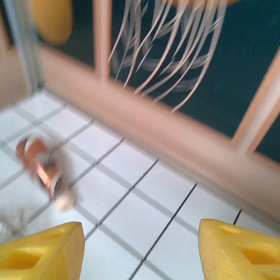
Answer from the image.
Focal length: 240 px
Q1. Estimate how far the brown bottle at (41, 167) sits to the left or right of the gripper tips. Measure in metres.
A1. 0.178 metres left

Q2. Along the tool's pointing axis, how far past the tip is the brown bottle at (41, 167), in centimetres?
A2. about 31.1 centimetres

